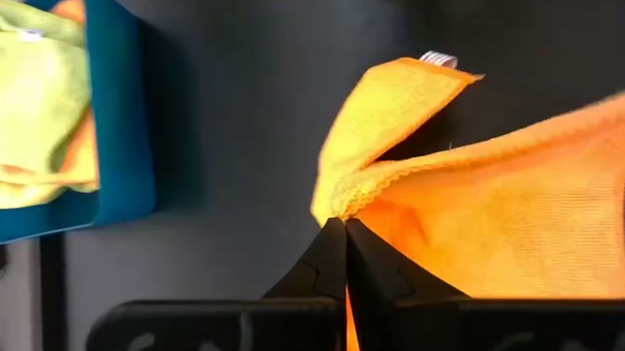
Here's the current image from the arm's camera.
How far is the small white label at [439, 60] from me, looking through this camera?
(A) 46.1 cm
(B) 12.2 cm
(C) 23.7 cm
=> C
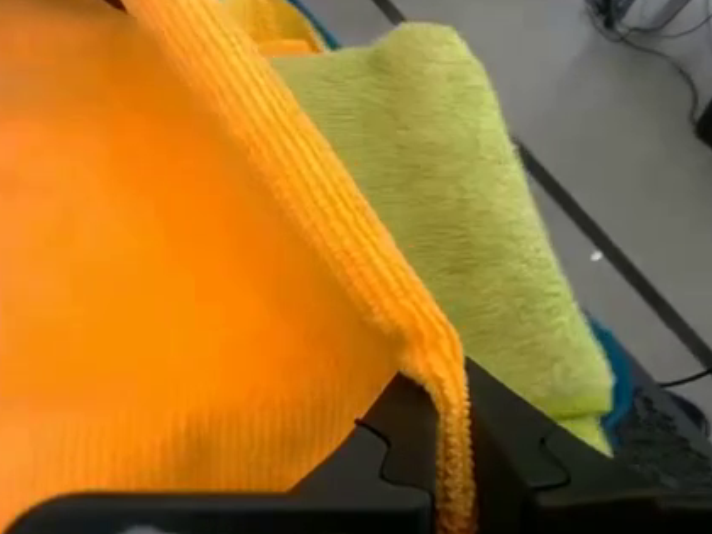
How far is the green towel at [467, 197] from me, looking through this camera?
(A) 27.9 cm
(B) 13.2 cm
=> B
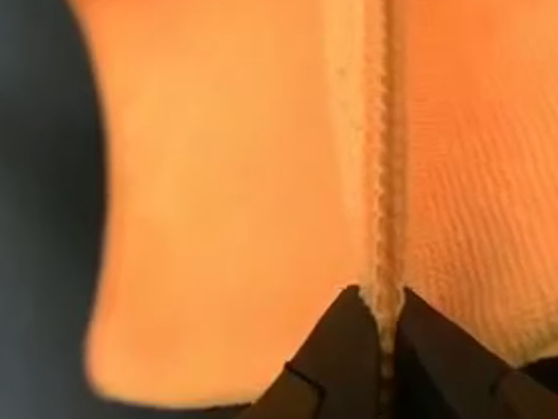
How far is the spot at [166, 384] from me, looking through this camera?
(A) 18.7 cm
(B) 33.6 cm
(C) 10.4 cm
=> A
